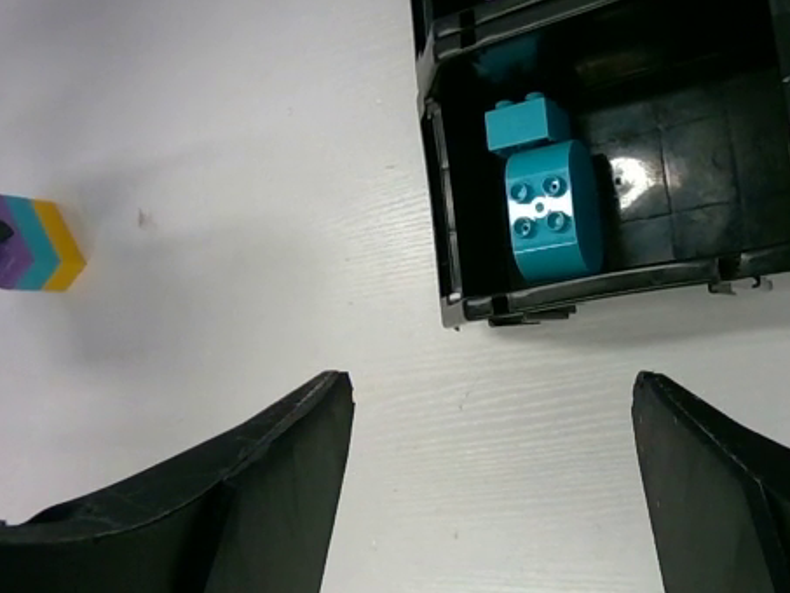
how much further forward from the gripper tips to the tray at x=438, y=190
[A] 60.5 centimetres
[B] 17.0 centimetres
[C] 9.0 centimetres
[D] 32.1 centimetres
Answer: [B] 17.0 centimetres
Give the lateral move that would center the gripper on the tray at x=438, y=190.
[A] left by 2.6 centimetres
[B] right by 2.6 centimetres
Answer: [A] left by 2.6 centimetres
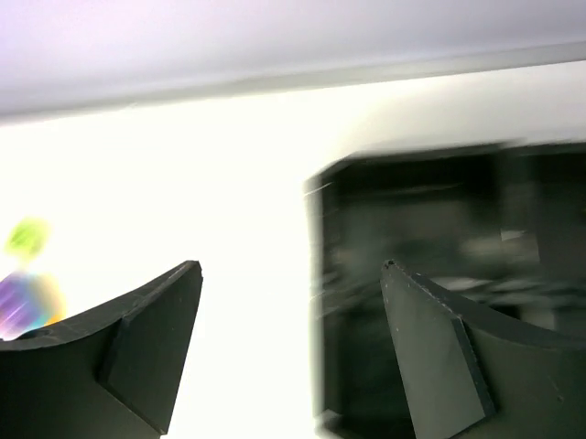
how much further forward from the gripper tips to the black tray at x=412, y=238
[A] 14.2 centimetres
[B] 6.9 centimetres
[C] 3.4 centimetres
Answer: [A] 14.2 centimetres
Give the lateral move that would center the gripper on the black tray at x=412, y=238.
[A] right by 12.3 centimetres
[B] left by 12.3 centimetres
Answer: [A] right by 12.3 centimetres
